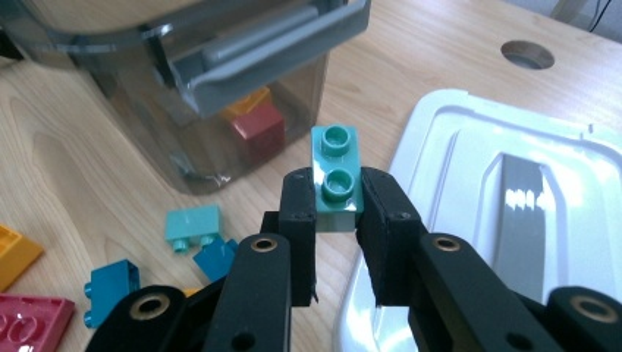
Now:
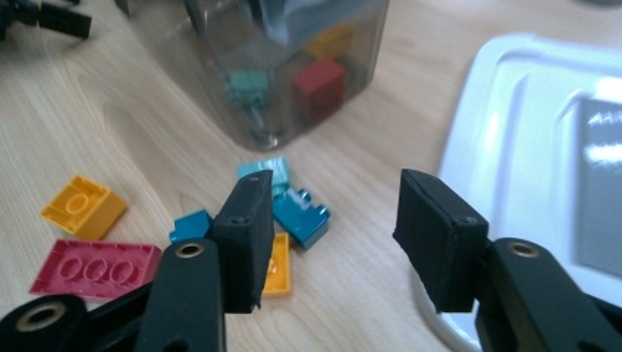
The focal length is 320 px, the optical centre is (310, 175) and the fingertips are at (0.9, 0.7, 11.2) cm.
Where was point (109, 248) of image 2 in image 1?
[13, 301]
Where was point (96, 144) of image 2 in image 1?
[18, 177]
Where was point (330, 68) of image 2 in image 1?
[270, 114]
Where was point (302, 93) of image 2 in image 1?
[241, 137]
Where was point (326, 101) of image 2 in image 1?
[267, 145]
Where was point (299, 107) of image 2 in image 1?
[239, 151]
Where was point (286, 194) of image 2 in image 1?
[215, 245]
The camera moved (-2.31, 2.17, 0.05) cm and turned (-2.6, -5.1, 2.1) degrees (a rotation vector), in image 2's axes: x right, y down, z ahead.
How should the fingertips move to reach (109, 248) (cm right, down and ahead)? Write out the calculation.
In image 1: (13, 301)
Lens distortion: small
Without the rotation = (13, 301) rotated by (2.6, 5.1, -2.1) degrees = (70, 285)
Parallax in x = 70 − 109 = -39 px
Pixels from centre = 70 − 310 = -240 px
Depth = (focal length × move right − pixels from centre × move ahead) / parallax = (320 × (-2.31) − (-240) × 0.05) / (-39) = (-739.2 − (-12)) / (-39) = -727.2 / (-39) = 18.6 cm
Right of the camera = (x − centre x) × depth / focal length = (109 − 310) × 18.6 / 320 = -11.7 cm
Down from the camera = (y − centre y) × depth / focal length = (248 − 175) × 18.6 / 320 = 4.2 cm
From the fingertips = (right, down, depth) − fingertips = (-11.7, 4.2, 18.6) − (0.9, 0.7, 11.2) = (-12.6, 3.5, 7.4) cm
Between the fingers? no
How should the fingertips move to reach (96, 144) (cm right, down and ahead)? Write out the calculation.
In image 1: (18, 177)
Lens distortion: small
Without the rotation = (18, 177) rotated by (2.6, 5.1, -2.1) degrees = (66, 172)
Parallax in x = 66 − 96 = -30 px
Pixels from centre = 66 − 310 = -244 px
Depth = (focal length × move right − pixels from centre × move ahead) / parallax = (320 × (-2.31) − (-244) × 0.05) / (-30) = (-739.2 − (-12.2)) / (-30) = -727 / (-30) = 24.2 cm
Right of the camera ≈ -16.4 cm
Down from the camera ≈ -2.4 cm
From the fingertips = (right, down, depth) − fingertips = (-16.4, -2.4, 24.2) − (0.9, 0.7, 11.2) = (-17.3, -3.1, 13.0) cm
Between the fingers? no
